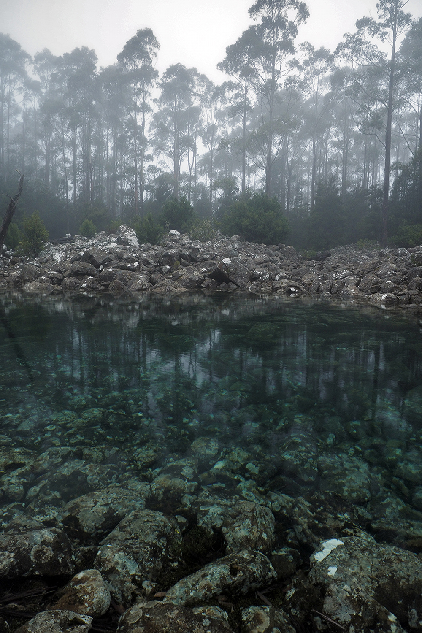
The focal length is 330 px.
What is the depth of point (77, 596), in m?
1.298
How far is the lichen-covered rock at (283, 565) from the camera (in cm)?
164.6
